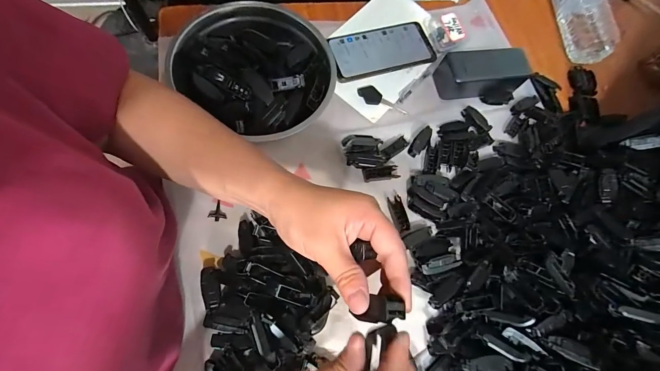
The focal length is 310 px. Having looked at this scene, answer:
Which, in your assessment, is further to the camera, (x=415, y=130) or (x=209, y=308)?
(x=415, y=130)

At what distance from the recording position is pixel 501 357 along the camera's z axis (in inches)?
12.97

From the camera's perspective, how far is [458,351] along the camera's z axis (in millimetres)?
353

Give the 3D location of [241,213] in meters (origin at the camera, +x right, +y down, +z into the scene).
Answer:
(-0.111, 0.035, 0.394)

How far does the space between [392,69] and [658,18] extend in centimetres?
48.4

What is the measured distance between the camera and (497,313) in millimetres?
349

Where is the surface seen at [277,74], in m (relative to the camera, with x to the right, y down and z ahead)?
(-0.066, -0.139, 0.391)

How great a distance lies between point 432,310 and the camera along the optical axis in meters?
0.384

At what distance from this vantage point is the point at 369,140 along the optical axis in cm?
43.4

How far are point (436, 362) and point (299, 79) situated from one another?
0.374 metres

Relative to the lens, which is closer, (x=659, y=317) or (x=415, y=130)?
(x=659, y=317)

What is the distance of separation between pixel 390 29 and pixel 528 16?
0.899 feet

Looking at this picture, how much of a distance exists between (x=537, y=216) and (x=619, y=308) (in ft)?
0.406

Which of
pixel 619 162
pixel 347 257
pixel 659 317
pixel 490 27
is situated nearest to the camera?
pixel 347 257

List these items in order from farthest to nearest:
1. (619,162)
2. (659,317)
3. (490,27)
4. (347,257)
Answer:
(490,27) → (619,162) → (659,317) → (347,257)

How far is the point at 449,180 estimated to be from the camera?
16.91 inches

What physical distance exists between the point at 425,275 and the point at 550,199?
0.207 metres

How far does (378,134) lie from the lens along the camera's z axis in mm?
446

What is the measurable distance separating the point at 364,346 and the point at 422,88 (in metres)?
0.397

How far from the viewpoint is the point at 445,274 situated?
37.1 centimetres

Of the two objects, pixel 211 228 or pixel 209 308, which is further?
pixel 211 228

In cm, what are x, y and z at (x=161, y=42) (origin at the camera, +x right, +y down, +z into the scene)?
(-24.0, -20.4, 44.8)

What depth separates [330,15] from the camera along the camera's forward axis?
50.8cm
